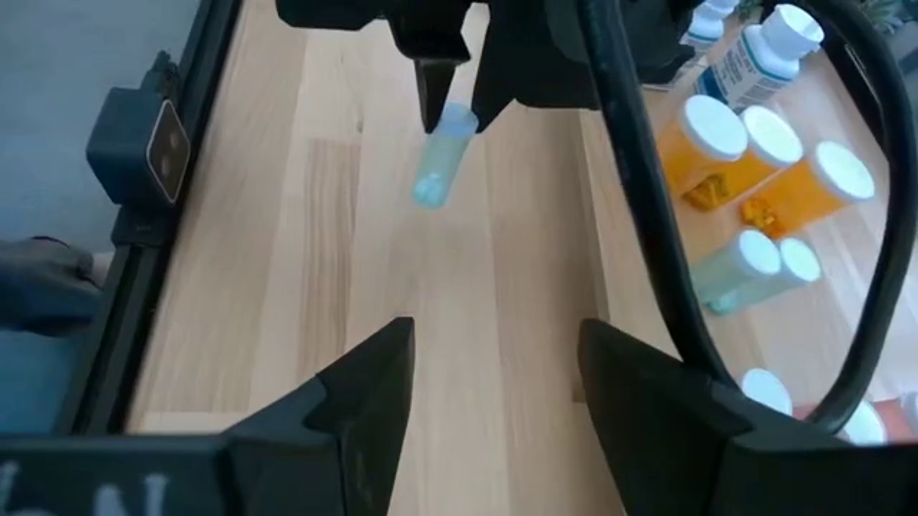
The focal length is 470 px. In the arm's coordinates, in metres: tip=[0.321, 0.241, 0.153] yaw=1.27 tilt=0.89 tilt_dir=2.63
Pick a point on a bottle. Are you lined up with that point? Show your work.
Bottle: at (756, 69)
Where the gripper would land if it went straight down: (395, 436)
Gap right in the image ≈ 0.249 m
Gap up in the image ≈ 0.265 m
Image right, in the arm's axes = (cos(yaw), sin(yaw)) = (cos(1.27), sin(1.27)) = (0.296, 0.955)
Image up, in the arm's axes = (-sin(yaw), cos(yaw)) = (-0.955, 0.296)
Move = gap right × image right + gap up × image up = 0.249 × (0.296, 0.955) + 0.265 × (-0.955, 0.296) = (-0.179, 0.316) m
New position = tip + move = (0.321, 0.241) + (-0.179, 0.316) = (0.142, 0.557) m
Length of the move = √((-0.179)² + 0.316²) = 0.363 m
Lined up (within 0.02 m)? 0.363 ≥ 0.02, so no
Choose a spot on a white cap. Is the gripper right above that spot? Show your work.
White cap: at (709, 121)
Where the gripper would land if it went straight down: (395, 436)
Gap right in the image ≈ 0.160 m
Gap up in the image ≈ 0.169 m
Image right, in the arm's axes = (cos(yaw), sin(yaw)) = (cos(1.27), sin(1.27)) = (0.296, 0.955)
Image up, in the arm's axes = (-sin(yaw), cos(yaw)) = (-0.955, 0.296)
Move = gap right × image right + gap up × image up = 0.160 × (0.296, 0.955) + 0.169 × (-0.955, 0.296) = (-0.114, 0.203) m
New position = tip + move = (0.321, 0.241) + (-0.114, 0.203) = (0.207, 0.444) m
Length of the move = √((-0.114)² + 0.203²) = 0.233 m
Lined up (within 0.02 m)? 0.233 ≥ 0.02, so no
